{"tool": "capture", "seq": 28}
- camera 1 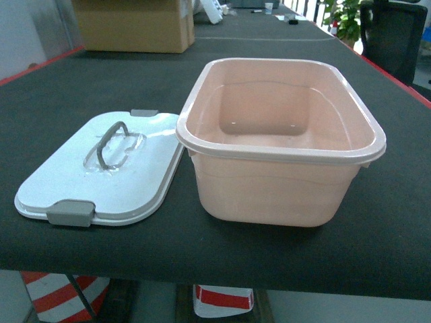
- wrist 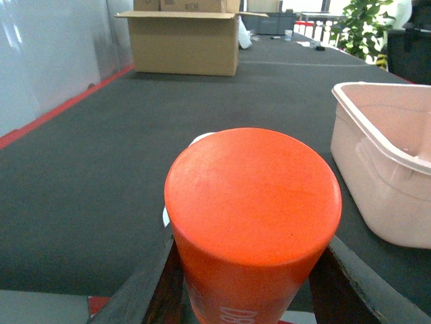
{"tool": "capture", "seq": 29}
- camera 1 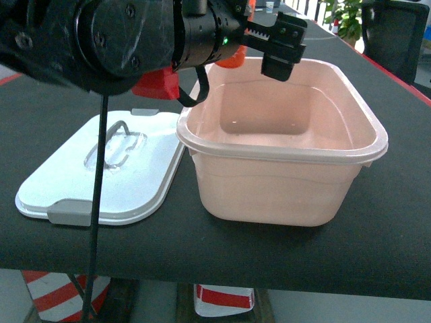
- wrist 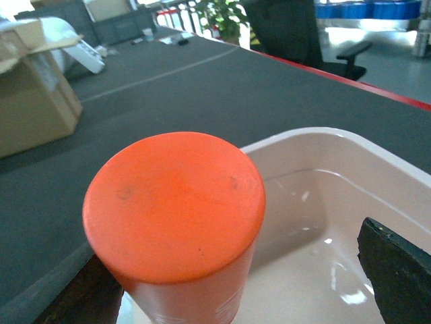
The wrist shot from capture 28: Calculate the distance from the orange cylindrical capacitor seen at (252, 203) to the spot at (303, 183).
Estimated: 0.6 inches.

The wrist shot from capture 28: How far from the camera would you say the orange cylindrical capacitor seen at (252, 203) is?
The depth is 2.6 inches.

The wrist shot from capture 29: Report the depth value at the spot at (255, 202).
It's 2.5 inches away.

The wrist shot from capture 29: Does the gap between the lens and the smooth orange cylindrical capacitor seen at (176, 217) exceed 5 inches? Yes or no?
no

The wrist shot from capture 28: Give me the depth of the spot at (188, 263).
2.9 inches, roughly.

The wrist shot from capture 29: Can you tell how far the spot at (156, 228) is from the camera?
The depth is 2.5 inches.

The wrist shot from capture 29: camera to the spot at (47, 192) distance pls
It's about 24.2 inches away.

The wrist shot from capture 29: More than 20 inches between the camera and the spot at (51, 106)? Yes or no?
yes

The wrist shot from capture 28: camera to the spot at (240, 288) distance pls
Around 2.6 inches.

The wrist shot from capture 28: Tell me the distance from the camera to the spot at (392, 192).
The depth is 12.9 inches.

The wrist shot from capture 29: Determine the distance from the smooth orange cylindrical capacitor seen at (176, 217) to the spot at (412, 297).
About 2.6 inches apart.

